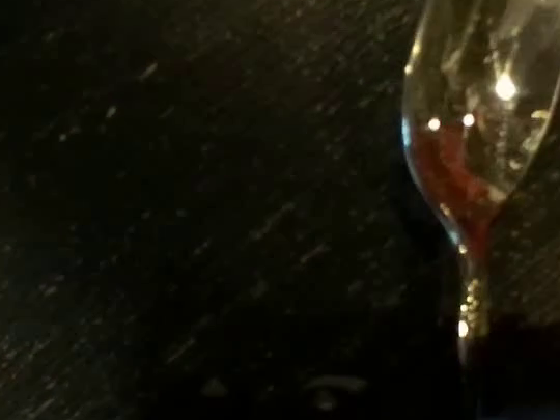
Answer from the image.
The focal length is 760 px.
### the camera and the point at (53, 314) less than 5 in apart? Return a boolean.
false

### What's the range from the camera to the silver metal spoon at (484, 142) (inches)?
Roughly 6.3 in.

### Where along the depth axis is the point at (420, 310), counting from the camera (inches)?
I'd estimate 6.4 in.

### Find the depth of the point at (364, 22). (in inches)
It's roughly 6.4 in from the lens.

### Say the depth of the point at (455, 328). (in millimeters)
Around 161 mm.

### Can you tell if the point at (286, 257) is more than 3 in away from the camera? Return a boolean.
true

